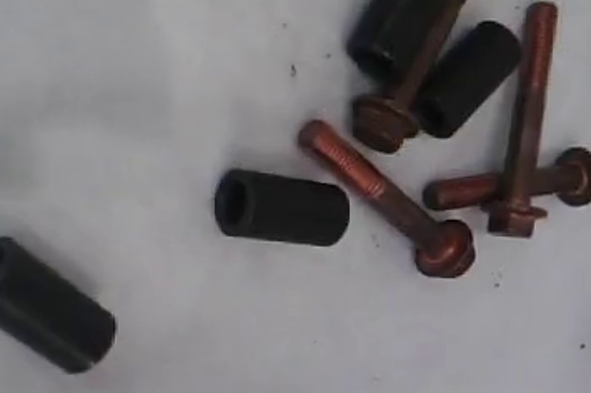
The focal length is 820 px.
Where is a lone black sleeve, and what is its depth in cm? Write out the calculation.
Location: (37, 305)
Edges: (15, 339), (59, 273)
Size in the image = √((59 − 15)² + (339 − 273)²) = 79 px
Physical size ≈ 1.7 cm
Distance from the camera = focal length × physical size / size in the image = 820 × 1.7 / 79 = 17.6 cm
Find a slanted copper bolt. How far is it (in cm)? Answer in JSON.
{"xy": [385, 197], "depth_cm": 23.6}
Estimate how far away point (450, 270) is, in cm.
25.6
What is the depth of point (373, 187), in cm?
23.3
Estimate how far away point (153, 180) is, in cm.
20.3
